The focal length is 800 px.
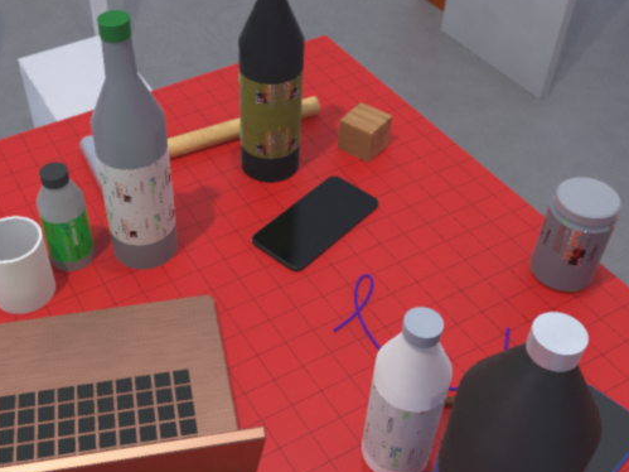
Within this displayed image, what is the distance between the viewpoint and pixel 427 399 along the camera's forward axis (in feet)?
2.130

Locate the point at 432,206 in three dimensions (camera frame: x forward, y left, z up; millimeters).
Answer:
(999, -144, 37)

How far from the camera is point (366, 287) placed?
90.1cm

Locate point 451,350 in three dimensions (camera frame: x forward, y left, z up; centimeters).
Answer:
(84.6, -14.0, -11.7)

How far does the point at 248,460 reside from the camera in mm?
582

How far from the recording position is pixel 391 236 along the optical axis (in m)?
0.959

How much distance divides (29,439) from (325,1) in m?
2.391

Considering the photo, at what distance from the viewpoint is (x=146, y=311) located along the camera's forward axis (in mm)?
844

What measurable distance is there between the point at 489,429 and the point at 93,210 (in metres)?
0.618

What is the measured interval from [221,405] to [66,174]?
0.948 ft

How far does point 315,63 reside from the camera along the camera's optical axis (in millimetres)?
1211

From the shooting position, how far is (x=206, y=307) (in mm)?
852

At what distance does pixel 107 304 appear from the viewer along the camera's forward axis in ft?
2.829

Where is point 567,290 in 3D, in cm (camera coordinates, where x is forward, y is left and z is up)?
(90.4, -27.3, -5.9)

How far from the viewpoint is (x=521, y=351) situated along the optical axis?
1.607ft
